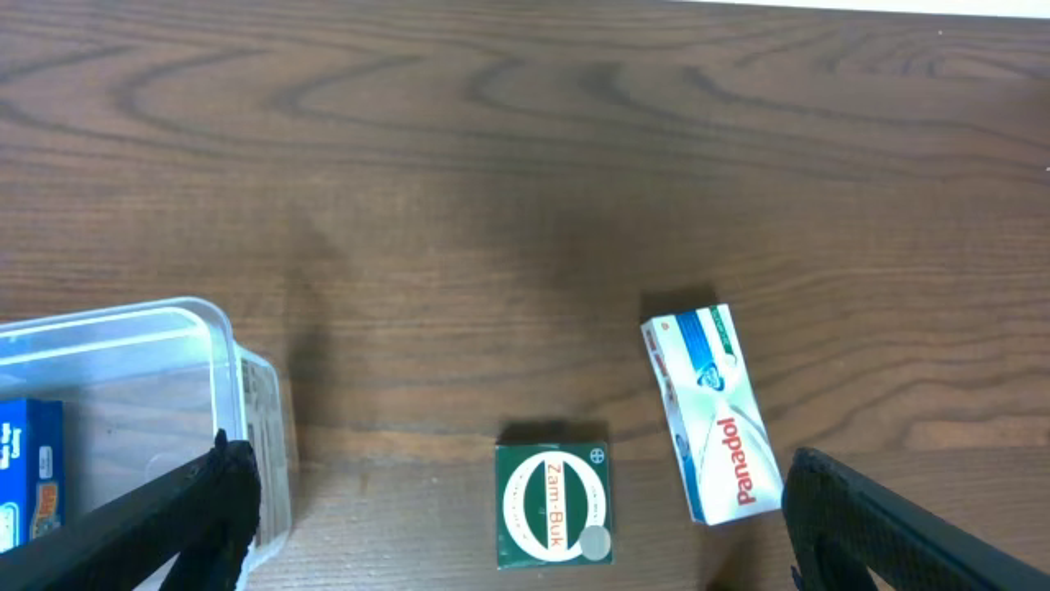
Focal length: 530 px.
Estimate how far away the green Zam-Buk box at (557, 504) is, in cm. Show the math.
Physical span ~ 6.2 cm
Endpoints: (497, 507), (610, 503)
Span in the image = sqrt((610 - 497)**2 + (507 - 503)**2) = 113 px
Distance from the camera = focal length * physical span / span in the image = 530 * 6.2 / 113 = 29.1 cm
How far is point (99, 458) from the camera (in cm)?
29.5
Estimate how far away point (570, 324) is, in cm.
34.2
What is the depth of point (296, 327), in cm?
32.5
